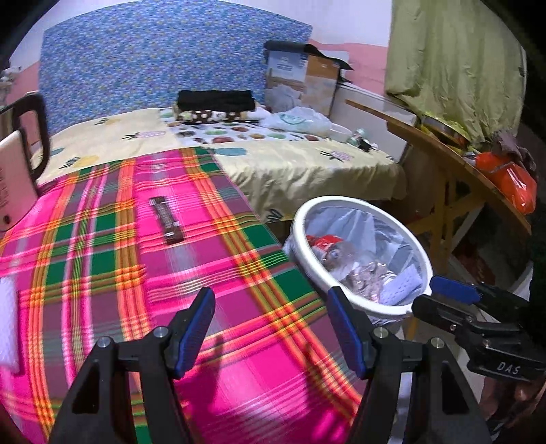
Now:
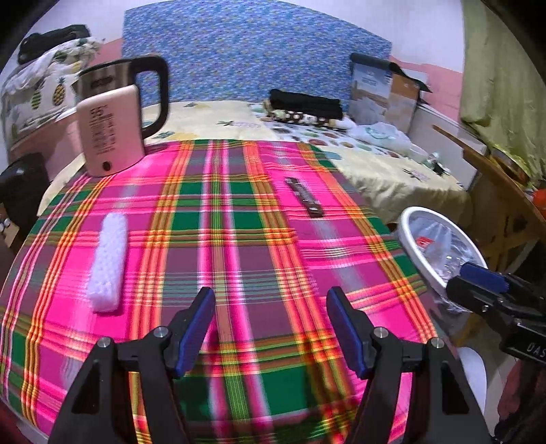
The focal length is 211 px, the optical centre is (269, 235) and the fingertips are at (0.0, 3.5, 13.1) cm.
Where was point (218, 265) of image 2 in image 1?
[75, 321]
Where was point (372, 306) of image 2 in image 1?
[233, 353]
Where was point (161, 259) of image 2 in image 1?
[39, 319]
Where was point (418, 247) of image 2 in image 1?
[316, 252]
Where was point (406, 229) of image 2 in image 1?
[299, 231]
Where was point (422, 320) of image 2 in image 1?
[315, 358]
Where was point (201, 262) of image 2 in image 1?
[64, 318]
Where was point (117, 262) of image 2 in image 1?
[9, 328]
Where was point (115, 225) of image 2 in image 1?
[5, 290]
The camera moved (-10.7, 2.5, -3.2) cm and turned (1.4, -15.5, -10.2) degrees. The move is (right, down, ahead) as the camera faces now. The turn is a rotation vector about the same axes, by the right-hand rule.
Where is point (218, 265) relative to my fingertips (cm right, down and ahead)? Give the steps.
In image 1: (75, 321)
Lens distortion: too large to triangulate
Estimated depth ≈ 19.8 cm
Right of the camera = (x - centre x) × depth / focal length = (218 - 269) × 19.8 / 211 = -4.8 cm
Down from the camera = (y - centre y) × depth / focal length = (265 - 235) × 19.8 / 211 = 2.8 cm
Offset = (right, down, depth) - fingertips = (-4.8, 2.8, 19.8) - (0.0, 3.5, 13.1) = (-4.8, -0.7, 6.7) cm
Between the fingers? no
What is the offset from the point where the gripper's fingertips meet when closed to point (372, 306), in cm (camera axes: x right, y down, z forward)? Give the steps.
In image 1: (233, 353)
Lens distortion: too large to triangulate
Estimated depth ≈ 18.4 cm
Right of the camera ≈ 10.2 cm
Down from the camera ≈ 7.0 cm
Offset = (right, down, depth) - fingertips = (10.2, 7.0, 18.4) - (0.0, 3.5, 13.1) = (10.2, 3.5, 5.3) cm
Between the fingers? no
